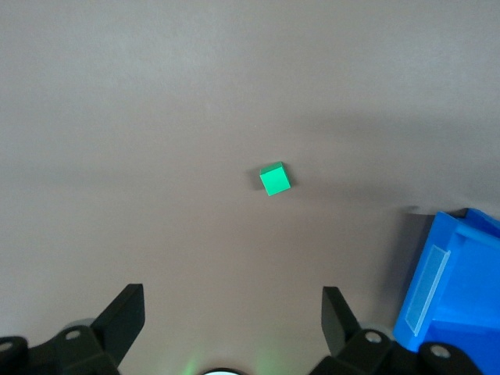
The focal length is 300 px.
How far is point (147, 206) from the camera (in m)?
0.492
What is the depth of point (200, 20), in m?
0.398
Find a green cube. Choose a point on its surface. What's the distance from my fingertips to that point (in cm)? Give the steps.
Where the fingertips would meet: at (233, 305), depth ≈ 16.4 cm
Green cube: at (274, 179), depth ≈ 43.5 cm
Ahead = object depth - fingertip depth = 43.5 - 16.4 = 27.1 cm
Right of the fingertips ≈ 4.2 cm
Down from the fingertips ≈ -7.9 cm
Straight-line distance = √(ahead² + right² + down²) = √(27.1² + 4.2² + (-7.9)²) = 28.5 cm
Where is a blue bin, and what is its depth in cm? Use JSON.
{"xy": [457, 290], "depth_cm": 51.7}
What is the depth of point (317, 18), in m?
0.389
